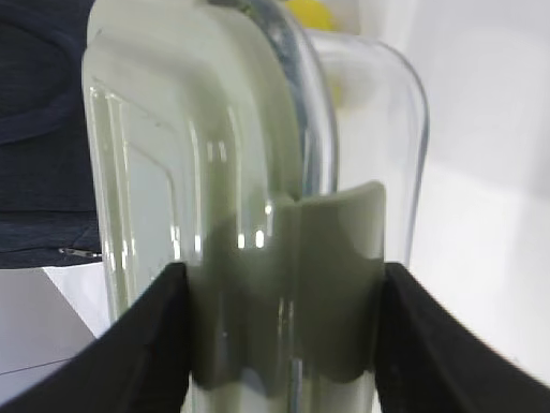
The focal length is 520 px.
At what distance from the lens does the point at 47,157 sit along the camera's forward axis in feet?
1.15

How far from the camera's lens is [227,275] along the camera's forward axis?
0.312 ft

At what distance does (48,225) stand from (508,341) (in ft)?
0.96

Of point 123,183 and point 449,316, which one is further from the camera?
point 123,183

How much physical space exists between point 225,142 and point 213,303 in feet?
0.10

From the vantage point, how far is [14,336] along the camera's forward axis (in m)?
1.66

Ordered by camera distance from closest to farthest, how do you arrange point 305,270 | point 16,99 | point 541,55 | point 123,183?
point 305,270
point 123,183
point 541,55
point 16,99

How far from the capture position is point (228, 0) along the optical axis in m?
0.09

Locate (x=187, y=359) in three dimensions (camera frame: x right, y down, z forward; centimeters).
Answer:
(-1.7, 3.0, 10.6)

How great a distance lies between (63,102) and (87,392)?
1.029ft

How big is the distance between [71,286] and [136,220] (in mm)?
639

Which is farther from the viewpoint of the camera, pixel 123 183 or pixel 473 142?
pixel 473 142

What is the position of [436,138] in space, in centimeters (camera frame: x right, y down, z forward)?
(7.6, -3.2, 24.5)

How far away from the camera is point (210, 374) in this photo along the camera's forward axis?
0.11 metres

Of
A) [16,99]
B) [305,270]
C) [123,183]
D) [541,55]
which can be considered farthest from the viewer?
[16,99]

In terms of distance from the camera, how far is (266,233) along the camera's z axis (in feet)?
0.28

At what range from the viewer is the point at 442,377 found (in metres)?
0.07

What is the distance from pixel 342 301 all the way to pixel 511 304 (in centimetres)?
15.4

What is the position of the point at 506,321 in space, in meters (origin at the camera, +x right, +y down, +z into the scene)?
(0.098, 0.048, 0.223)

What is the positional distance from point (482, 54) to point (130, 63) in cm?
16.7

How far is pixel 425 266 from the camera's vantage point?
0.26 meters

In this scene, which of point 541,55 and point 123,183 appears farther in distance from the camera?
point 541,55

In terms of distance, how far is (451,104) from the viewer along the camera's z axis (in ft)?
0.78
